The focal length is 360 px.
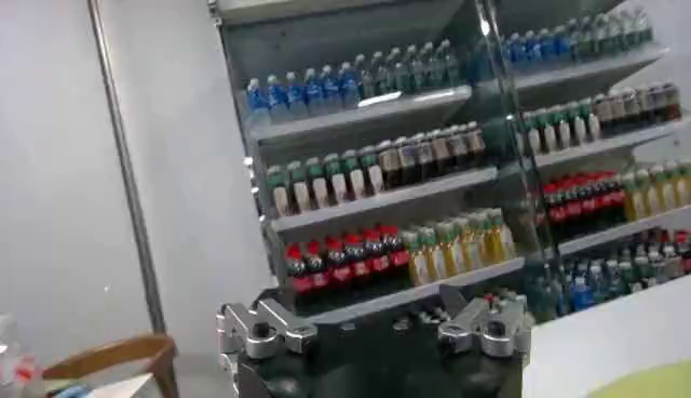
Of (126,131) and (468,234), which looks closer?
(468,234)

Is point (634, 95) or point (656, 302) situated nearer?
point (656, 302)

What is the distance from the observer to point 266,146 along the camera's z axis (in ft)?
4.738

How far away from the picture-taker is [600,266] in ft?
4.706

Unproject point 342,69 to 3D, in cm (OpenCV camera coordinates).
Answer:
(-1.4, -51.2, 136.6)

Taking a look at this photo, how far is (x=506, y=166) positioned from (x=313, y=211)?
0.743 m

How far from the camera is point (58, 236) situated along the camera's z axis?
1.669 metres

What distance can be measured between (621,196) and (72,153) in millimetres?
2483

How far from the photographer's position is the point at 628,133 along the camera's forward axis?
4.882 feet

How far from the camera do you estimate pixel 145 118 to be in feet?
5.777

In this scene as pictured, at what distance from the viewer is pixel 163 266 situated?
1.710 meters

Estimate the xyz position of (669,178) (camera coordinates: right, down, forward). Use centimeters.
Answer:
(138.6, -10.5, 151.6)

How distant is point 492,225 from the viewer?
1.372 metres

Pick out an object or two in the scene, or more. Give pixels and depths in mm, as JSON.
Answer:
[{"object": "shirt", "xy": [647, 381], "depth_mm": 370}]

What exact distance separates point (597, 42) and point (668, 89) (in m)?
0.378

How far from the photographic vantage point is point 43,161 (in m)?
1.689

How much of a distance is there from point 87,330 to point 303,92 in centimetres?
148.6

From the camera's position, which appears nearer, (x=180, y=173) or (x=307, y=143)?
(x=307, y=143)
